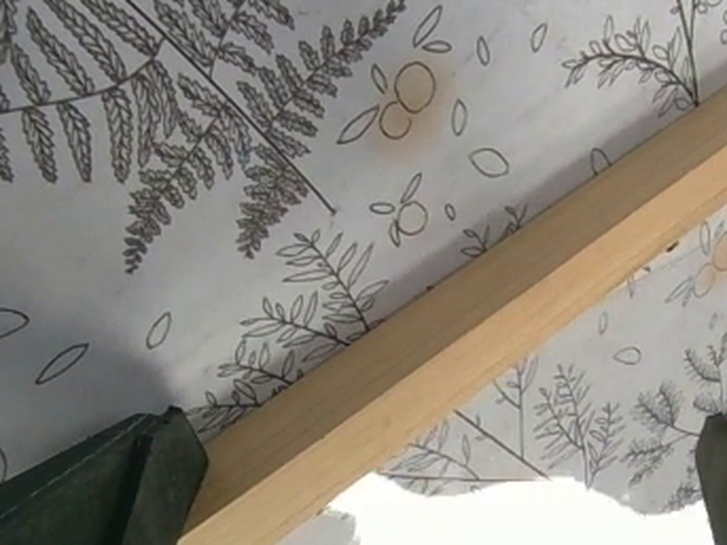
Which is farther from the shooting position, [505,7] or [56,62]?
[505,7]

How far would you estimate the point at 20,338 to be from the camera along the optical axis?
135 mm

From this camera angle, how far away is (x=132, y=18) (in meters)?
0.125

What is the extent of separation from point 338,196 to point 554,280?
1.95 inches

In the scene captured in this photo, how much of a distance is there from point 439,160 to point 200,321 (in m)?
0.051

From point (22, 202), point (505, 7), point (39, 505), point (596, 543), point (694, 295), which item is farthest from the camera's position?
point (596, 543)

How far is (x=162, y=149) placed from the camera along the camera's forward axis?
0.441ft

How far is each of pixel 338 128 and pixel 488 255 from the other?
4.6cm

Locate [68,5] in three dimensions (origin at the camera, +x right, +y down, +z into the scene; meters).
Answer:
(-0.037, -0.033, 0.120)

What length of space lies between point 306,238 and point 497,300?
41mm

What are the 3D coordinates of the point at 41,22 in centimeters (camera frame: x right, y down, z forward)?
(-4.0, -3.1, 11.9)

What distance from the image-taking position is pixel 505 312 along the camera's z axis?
6.84 inches

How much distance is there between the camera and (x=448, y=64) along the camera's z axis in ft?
0.510

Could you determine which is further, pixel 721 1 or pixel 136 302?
pixel 721 1

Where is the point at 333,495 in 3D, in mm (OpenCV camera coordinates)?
(-5, 41, 169)

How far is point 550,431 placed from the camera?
8.60 inches

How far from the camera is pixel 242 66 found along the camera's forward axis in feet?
0.445

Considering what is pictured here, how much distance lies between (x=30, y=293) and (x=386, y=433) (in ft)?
0.224

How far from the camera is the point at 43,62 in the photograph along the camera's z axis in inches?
4.75

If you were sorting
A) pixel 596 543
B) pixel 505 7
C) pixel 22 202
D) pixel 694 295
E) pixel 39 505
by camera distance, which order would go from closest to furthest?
1. pixel 39 505
2. pixel 22 202
3. pixel 505 7
4. pixel 694 295
5. pixel 596 543

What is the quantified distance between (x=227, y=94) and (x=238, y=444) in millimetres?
61

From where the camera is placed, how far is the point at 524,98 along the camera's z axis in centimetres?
16.8

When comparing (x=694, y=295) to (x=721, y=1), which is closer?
(x=721, y=1)
